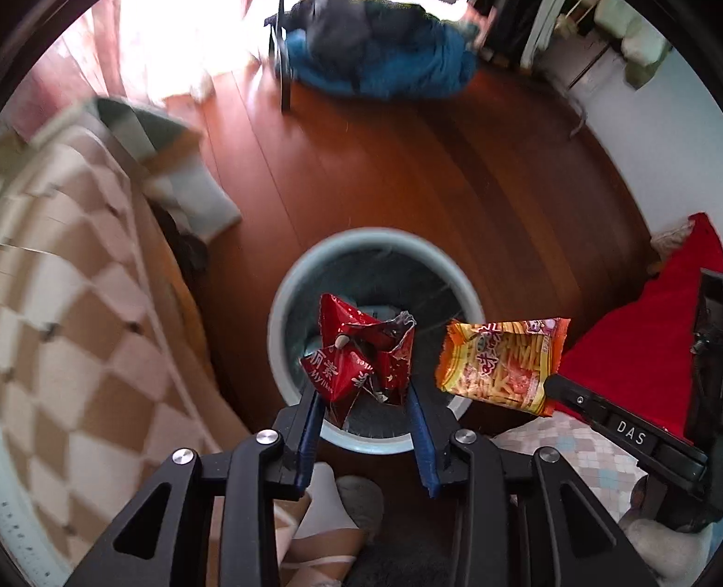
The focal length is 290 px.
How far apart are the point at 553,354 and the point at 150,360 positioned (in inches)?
11.86

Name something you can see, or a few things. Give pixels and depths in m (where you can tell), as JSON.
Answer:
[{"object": "brown-and-white checked cover", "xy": [81, 319]}, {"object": "crumpled red snack wrapper", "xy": [359, 361], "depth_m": 0.098}, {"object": "floor", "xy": [406, 170], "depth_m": 0.692}, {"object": "orange packet", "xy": [503, 365], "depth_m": 0.192}, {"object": "round grey trash bin", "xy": [285, 296], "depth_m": 0.289}, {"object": "chair leg", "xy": [285, 82], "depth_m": 0.579}]

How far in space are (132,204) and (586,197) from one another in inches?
54.33

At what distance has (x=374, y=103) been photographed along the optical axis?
74.0 centimetres

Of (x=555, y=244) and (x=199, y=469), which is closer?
(x=199, y=469)

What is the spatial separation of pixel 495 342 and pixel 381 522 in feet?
1.644

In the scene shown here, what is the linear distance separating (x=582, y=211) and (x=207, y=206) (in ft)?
3.991

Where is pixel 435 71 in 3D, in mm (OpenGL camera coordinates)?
(204, 626, -599)

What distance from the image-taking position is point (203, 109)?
25.35 inches

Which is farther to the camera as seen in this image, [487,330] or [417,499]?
[417,499]

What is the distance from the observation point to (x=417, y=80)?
62.9cm

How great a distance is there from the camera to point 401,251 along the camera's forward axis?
1.113 ft

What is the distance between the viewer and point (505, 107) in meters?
0.887

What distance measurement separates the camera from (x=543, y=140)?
0.886 m

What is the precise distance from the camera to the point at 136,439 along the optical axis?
4.54 inches

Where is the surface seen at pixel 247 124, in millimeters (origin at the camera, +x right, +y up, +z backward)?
(-315, 478, -651)

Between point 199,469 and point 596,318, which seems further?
point 596,318

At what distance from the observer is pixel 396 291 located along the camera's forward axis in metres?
0.435
